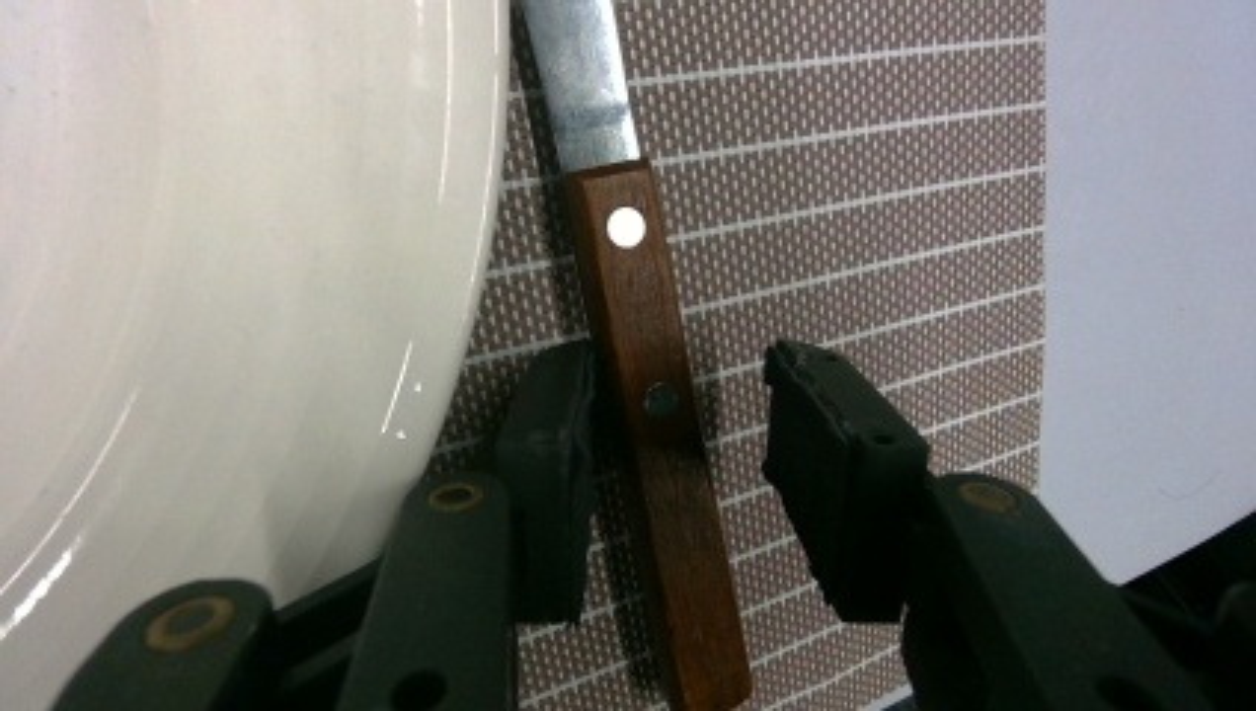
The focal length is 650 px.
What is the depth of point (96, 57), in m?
0.061
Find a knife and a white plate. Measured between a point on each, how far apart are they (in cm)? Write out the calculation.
Knife: at (611, 185), depth ≈ 9.4 cm
White plate: at (250, 140), depth ≈ 5.9 cm
Offset across the image ≈ 3.3 cm
Depth offset = 9.4 − 5.9 = 3.5 cm
Straight-line distance = √(offset across the image² + depth offset²) = √(3.3² + 3.5²) = 4.8 cm
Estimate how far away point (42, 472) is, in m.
0.061
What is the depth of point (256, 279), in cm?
6.0
